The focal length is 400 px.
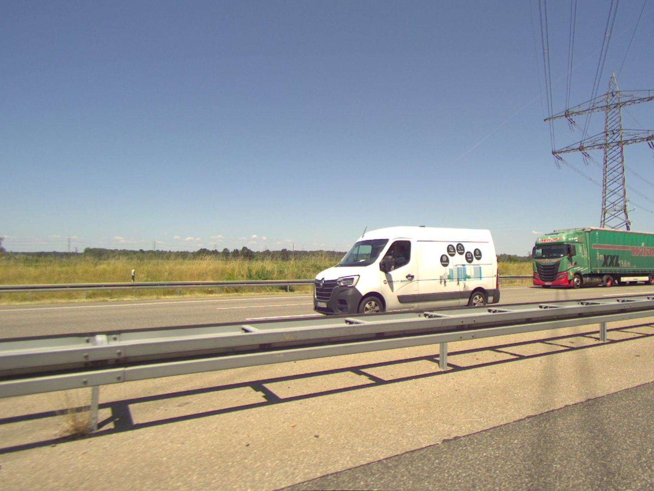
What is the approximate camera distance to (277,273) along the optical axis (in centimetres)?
2533

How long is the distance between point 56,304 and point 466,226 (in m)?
14.7

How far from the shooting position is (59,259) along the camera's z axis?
2311cm

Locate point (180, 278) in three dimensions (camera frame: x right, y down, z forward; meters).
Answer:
(-8.42, 1.81, 23.61)

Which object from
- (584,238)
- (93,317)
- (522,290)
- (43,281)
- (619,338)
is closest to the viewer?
(619,338)

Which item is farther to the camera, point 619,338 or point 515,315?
point 619,338

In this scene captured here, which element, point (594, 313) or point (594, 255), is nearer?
point (594, 313)

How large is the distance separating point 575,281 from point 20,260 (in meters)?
33.3

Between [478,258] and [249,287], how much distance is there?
16001 mm

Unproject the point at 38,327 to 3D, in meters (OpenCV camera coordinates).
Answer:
(-6.32, 1.74, 9.18)

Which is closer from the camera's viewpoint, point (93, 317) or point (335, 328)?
point (335, 328)

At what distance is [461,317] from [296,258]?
85.1 ft

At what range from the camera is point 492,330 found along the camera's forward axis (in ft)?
17.3

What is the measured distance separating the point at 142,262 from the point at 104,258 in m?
2.08

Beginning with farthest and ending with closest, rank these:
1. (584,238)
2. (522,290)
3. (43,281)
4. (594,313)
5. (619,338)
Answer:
(584,238), (43,281), (522,290), (619,338), (594,313)

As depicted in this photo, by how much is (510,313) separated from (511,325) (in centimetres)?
18

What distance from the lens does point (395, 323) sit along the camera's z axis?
4.53m

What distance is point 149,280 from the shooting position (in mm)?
20071

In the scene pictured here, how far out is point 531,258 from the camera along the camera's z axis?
12.6m

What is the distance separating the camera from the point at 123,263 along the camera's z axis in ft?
79.6

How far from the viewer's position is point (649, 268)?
3108 centimetres

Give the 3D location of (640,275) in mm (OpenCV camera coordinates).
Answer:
(24615, 2298, 30370)

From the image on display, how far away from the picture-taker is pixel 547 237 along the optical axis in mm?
28194
